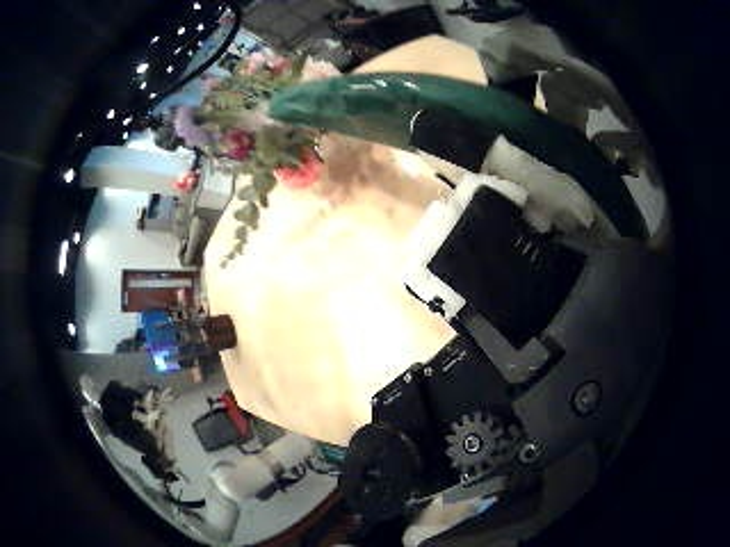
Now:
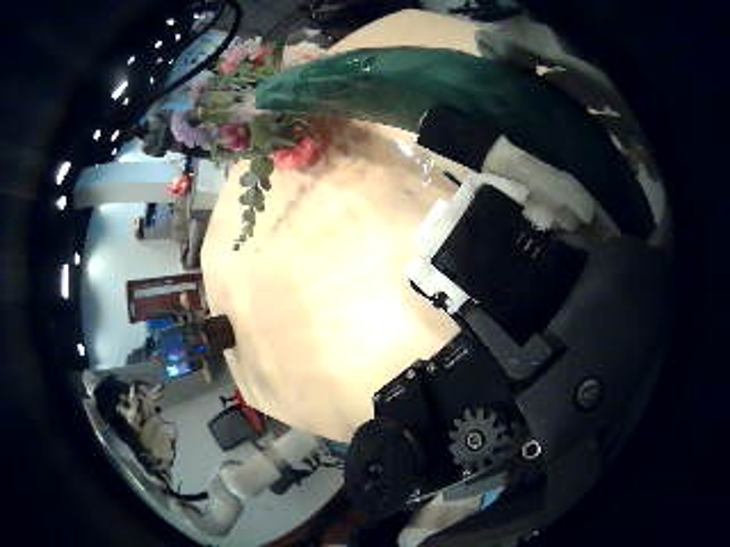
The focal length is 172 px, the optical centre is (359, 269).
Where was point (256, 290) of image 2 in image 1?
[266, 292]
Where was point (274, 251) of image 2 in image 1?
[290, 257]
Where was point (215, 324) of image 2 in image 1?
[215, 324]
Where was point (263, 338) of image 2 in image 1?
[268, 340]
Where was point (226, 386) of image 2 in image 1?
[215, 387]
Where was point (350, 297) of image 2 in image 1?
[364, 303]
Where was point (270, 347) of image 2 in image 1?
[275, 349]
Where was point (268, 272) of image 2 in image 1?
[281, 276]
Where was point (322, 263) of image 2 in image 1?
[340, 271]
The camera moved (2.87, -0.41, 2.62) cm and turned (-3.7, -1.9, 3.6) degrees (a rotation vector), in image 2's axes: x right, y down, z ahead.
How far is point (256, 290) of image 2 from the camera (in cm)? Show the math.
In image 1: (266, 292)
Lens distortion: too large to triangulate
Depth by eye ≈ 33.3 cm
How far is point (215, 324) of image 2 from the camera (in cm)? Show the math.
In image 1: (215, 324)
Lens distortion: too large to triangulate
Depth by eye ≈ 42.6 cm
